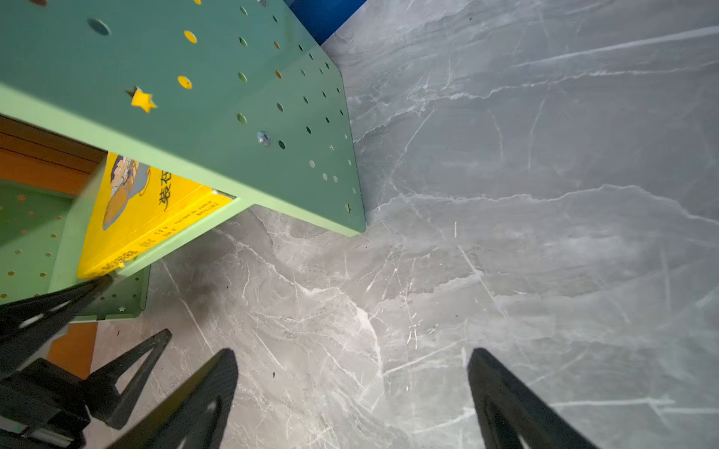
The left-right offset of the yellow cartoon-cover book near x=147, y=210 with respect to the end effector is 5 inches to the left.
The forward offset of the yellow cartoon-cover book near x=147, y=210 from the gripper's fingertips along the gripper's axis is 4 inches.
